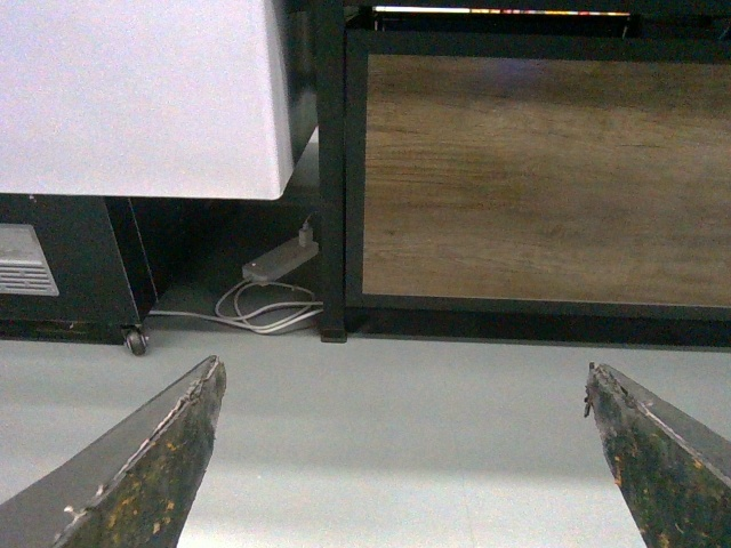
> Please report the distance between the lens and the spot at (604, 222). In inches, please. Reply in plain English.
The spot at (604, 222) appears at a camera distance of 30.2 in.
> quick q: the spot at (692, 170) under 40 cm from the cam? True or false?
False.
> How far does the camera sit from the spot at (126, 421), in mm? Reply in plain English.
Looking through the camera, the spot at (126, 421) is about 74 mm away.
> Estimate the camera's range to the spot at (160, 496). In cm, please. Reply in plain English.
The camera sees the spot at (160, 496) at a depth of 7.5 cm.
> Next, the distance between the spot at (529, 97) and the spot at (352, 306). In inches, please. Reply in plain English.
Going straight from the spot at (529, 97) to the spot at (352, 306) covers 18.7 in.
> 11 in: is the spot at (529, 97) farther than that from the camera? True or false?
True.
